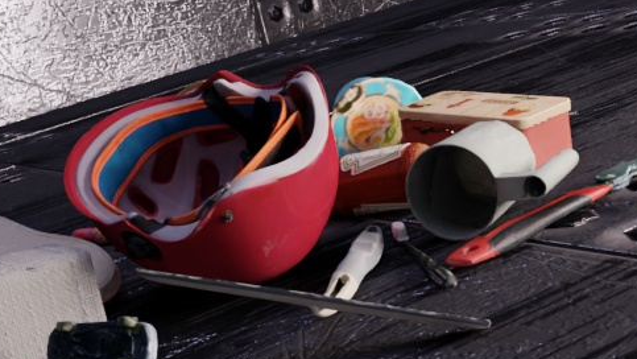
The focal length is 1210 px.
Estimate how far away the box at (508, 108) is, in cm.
122.2
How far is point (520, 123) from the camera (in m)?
1.308
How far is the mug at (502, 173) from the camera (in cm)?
103.4
